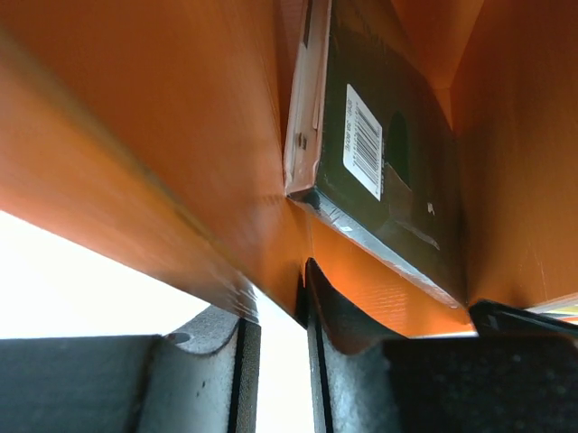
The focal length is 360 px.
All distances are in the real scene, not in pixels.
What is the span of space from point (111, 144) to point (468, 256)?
0.257m

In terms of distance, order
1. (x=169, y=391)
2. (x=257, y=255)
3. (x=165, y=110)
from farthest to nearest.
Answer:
(x=257, y=255) → (x=165, y=110) → (x=169, y=391)

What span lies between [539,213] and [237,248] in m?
0.183

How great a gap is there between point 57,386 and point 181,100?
55 millimetres

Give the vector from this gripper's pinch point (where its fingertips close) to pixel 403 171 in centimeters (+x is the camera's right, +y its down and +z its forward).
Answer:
(6.1, -4.4, 4.2)

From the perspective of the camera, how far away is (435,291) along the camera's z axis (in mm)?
214

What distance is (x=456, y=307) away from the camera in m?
0.244

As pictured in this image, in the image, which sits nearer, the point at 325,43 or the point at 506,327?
the point at 325,43

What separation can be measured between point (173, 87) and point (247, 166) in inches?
1.28

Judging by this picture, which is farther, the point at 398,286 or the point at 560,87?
the point at 398,286

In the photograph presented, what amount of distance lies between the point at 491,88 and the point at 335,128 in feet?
0.566

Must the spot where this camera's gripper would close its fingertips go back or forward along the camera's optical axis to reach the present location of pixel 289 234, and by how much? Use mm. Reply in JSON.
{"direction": "back", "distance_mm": 27}

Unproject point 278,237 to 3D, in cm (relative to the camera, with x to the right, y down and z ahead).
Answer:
(-0.5, 0.6, 10.9)

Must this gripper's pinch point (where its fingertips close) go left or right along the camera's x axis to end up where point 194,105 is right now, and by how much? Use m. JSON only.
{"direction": "left", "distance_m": 0.020}

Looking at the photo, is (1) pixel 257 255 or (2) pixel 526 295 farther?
(2) pixel 526 295

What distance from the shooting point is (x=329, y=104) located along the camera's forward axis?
0.137 m

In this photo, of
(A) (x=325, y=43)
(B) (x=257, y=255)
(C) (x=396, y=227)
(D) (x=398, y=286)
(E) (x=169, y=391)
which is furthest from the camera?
(D) (x=398, y=286)

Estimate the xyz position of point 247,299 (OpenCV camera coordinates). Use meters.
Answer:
(-0.012, 0.020, 0.087)

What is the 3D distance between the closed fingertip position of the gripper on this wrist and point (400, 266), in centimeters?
6.3

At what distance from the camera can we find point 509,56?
225 mm

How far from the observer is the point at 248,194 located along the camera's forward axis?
0.093m

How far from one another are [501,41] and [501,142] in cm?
7.0

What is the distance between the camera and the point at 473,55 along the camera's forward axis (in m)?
0.275

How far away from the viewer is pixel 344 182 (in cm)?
13.7

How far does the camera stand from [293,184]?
125 mm

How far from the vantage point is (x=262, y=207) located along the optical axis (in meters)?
0.102

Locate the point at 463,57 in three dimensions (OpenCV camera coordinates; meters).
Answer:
(0.142, -0.135, 0.293)
